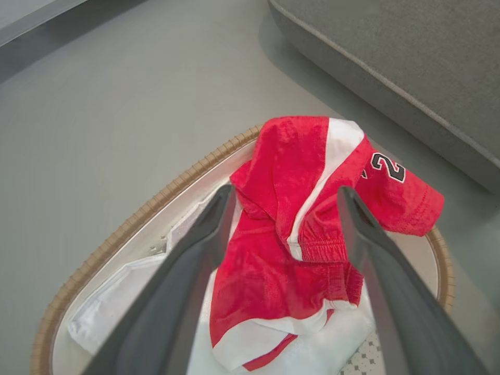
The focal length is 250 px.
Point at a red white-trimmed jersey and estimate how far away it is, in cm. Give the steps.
Position in the image: (279, 157)
Edges: (215, 356), (371, 145)
Size in pixels = √((371 - 215)² + (356 - 145)²) = 262 px
Actual size ≈ 23.7 cm
Depth = focal length · actual size / size in pixels = 250 · 23.7 / 262 = 22.6 cm
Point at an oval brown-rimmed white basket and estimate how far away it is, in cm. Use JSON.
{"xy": [154, 202], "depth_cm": 20.2}
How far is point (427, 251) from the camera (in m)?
0.225
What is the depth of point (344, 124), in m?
0.229
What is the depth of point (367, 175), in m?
0.224
